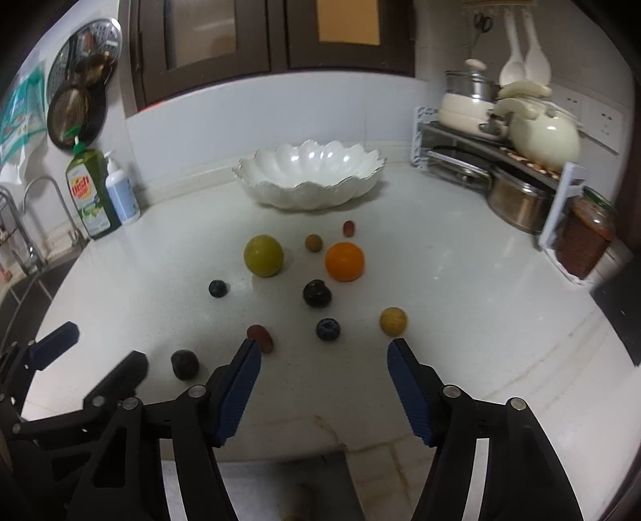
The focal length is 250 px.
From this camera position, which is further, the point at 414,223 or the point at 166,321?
the point at 414,223

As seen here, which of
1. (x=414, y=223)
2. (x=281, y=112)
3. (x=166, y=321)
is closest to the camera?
(x=166, y=321)

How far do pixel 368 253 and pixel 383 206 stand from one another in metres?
0.144

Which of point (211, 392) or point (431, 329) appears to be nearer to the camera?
point (211, 392)

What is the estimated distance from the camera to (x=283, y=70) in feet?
1.483

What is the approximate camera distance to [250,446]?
0.153 meters

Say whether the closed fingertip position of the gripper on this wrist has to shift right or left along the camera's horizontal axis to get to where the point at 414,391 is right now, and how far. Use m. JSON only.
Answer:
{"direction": "right", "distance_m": 0.031}

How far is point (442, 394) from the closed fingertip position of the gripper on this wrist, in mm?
71

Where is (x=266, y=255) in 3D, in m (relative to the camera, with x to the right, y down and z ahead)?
(-0.064, -0.022, 0.273)

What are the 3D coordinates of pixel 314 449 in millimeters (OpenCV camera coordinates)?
(-7, 130, 153)

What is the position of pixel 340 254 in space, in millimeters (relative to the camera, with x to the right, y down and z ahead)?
(18, -23, 268)

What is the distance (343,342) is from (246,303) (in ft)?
0.381

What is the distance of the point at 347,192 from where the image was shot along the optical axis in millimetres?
361

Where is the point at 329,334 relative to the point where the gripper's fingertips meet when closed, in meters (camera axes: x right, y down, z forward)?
(0.004, 0.016, 0.090)

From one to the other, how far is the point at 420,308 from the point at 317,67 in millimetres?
615

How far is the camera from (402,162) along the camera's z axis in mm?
613

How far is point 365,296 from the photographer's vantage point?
266 millimetres

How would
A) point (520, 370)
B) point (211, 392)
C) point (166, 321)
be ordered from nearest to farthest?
point (211, 392), point (520, 370), point (166, 321)

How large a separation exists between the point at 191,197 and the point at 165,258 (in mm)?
245

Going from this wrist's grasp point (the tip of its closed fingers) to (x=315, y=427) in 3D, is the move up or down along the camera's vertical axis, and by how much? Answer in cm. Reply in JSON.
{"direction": "down", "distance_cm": 8.1}

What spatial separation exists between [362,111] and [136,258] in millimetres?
597

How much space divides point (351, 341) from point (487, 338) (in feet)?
0.480

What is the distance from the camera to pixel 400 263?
303 millimetres

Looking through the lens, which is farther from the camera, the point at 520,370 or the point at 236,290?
the point at 236,290

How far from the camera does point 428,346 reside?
0.213 metres

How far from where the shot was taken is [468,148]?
54.9 centimetres

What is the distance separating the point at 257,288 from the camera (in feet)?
0.921
